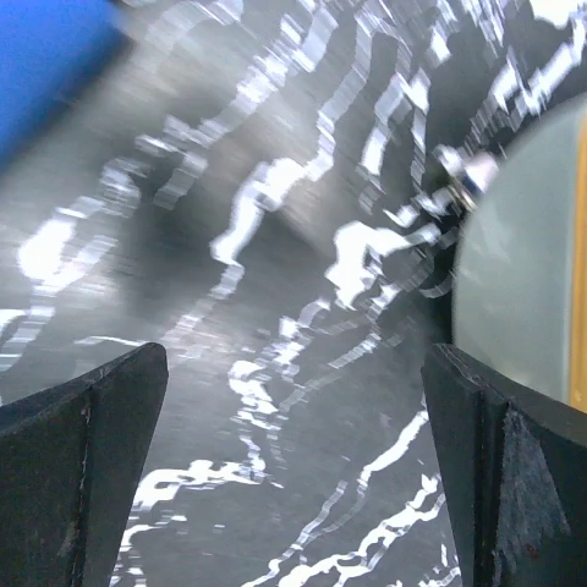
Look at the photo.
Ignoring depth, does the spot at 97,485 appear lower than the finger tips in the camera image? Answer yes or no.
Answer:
Yes
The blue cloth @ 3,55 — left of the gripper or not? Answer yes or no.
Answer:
Yes
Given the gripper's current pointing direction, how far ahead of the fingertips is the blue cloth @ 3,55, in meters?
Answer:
0.09 meters
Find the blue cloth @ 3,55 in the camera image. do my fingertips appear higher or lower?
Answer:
Lower
